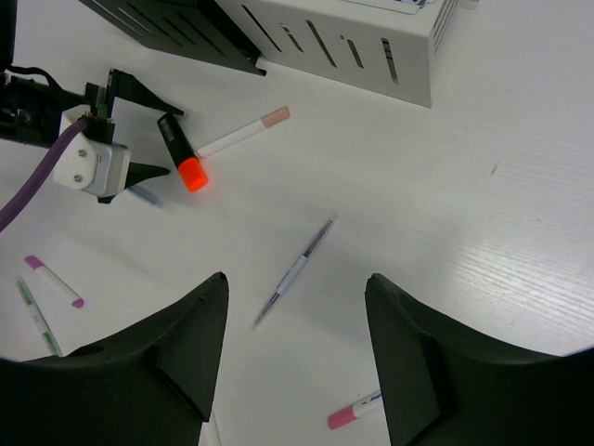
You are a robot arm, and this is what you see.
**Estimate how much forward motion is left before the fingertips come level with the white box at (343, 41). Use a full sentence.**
For the fingertips to be even with the white box at (343, 41), the arm must advance 21.6 cm.

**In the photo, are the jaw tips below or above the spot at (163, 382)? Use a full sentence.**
The jaw tips appear above the spot at (163, 382) in the photo.

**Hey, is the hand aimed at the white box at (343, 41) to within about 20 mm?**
no

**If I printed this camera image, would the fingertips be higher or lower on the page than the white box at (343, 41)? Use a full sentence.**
In the camera image, the fingertips appear lower than the white box at (343, 41).

